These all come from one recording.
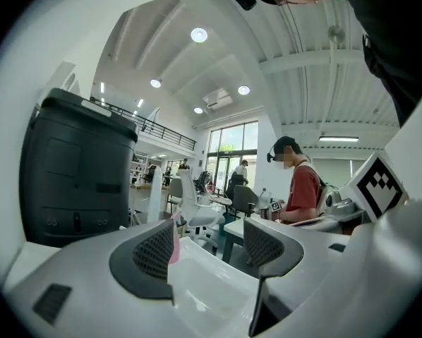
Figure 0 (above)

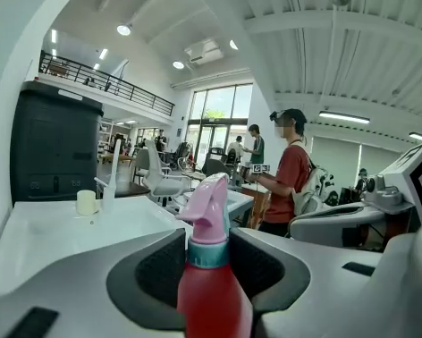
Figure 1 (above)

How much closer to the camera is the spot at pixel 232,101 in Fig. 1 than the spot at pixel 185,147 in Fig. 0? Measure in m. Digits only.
1.05
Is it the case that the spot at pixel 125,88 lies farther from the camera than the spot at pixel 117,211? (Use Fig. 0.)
yes
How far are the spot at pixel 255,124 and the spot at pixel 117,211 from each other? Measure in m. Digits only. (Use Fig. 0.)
6.02
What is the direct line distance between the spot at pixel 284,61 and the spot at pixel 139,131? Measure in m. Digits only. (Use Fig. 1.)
6.80
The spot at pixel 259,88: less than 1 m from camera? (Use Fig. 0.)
no
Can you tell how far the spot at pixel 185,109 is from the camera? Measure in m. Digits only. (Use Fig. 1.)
6.23
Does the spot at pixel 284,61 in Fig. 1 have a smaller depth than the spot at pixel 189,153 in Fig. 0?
yes
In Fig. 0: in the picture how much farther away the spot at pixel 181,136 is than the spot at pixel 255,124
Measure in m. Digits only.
1.23
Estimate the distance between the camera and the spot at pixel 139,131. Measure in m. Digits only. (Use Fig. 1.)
6.34
